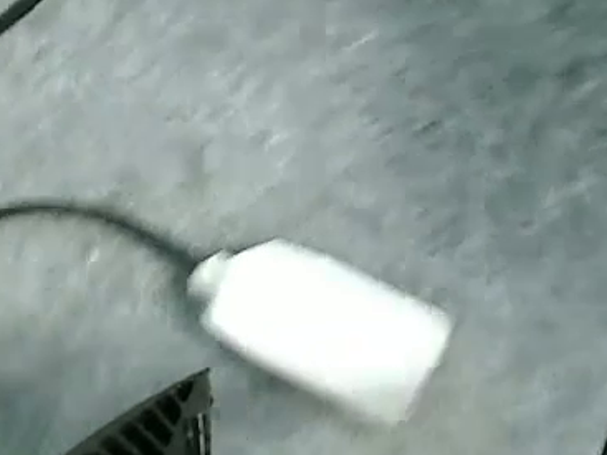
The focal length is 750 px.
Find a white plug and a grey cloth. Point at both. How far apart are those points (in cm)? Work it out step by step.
White plug: at (321, 325), depth ≈ 17.0 cm
Grey cloth: at (520, 123), depth ≈ 17.3 cm
Offset in the image plane ≈ 6.5 cm
Depth offset = 17.3 - 17.0 = 0.3 cm
Straight-line distance = √(offset in the image plane² + depth offset²) = √(6.5² + 0.3²) = 6.5 cm
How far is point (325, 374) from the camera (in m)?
0.171
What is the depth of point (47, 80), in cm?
19.7
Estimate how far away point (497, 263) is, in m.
0.176
